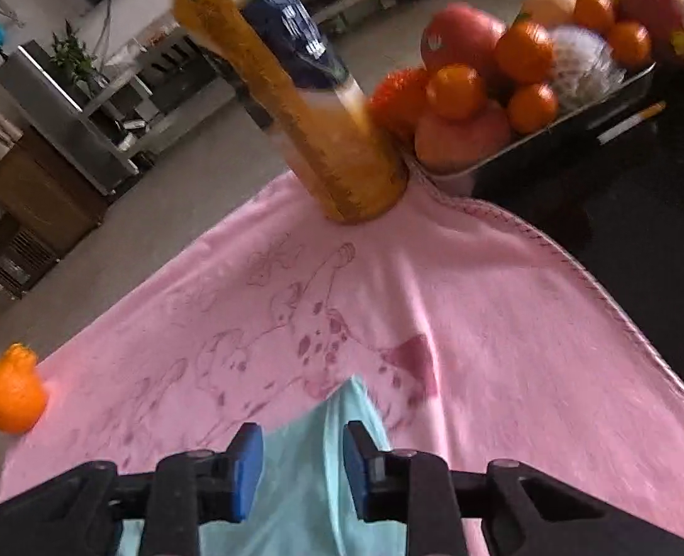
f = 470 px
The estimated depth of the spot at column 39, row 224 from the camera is 199.8 cm.
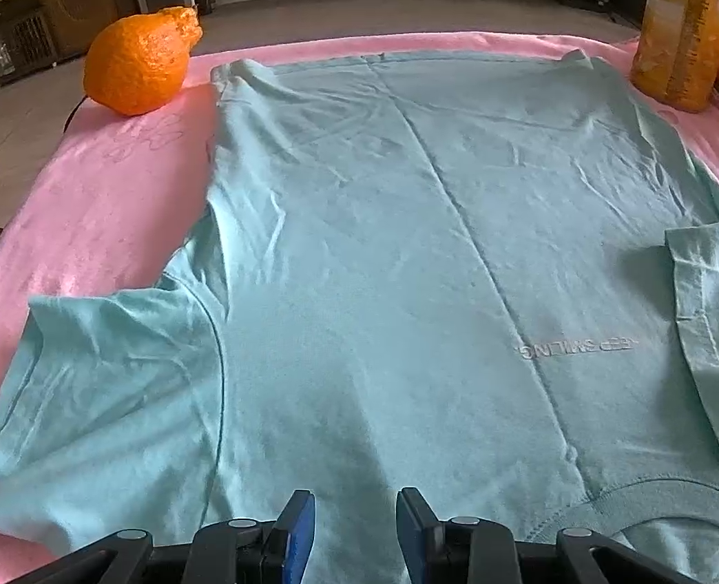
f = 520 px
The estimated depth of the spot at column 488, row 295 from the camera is 24.0 cm.
